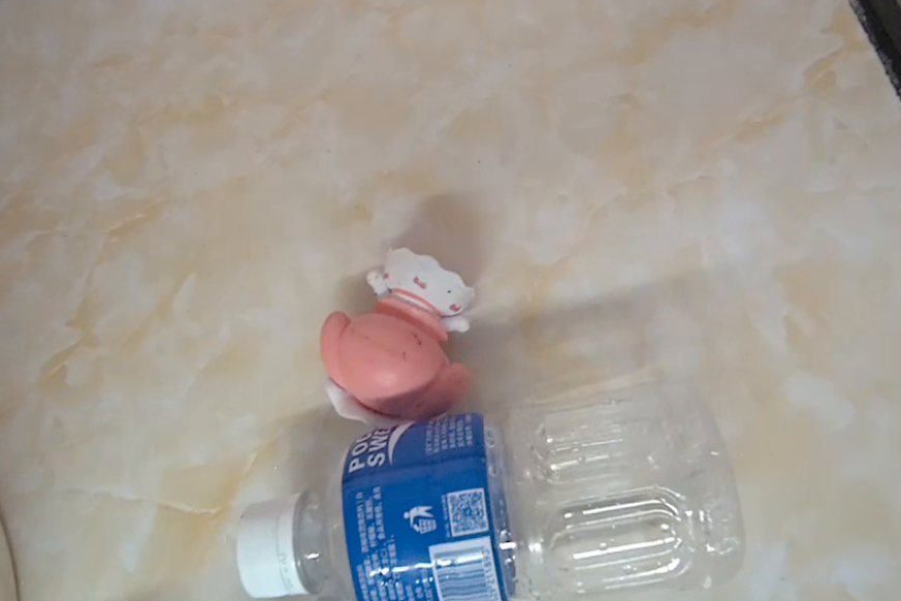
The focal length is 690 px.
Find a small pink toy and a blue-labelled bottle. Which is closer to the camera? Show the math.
Small pink toy: at (393, 376), depth: about 25.6 cm
Blue-labelled bottle: at (483, 518), depth: about 21.1 cm
Compare the depths: 21.1 < 25.6
Answer: blue-labelled bottle
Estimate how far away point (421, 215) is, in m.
0.302
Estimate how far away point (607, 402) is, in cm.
27.4
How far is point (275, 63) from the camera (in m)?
0.330
